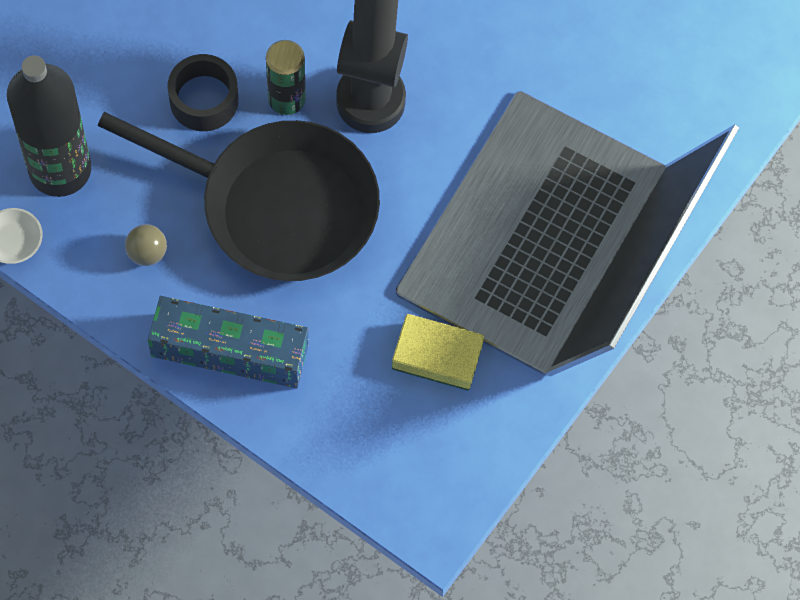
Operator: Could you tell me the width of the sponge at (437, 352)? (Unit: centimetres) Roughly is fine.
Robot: about 8 cm
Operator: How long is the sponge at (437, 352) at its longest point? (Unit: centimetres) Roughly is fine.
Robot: about 11 cm
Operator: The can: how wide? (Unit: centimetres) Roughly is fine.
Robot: about 5 cm
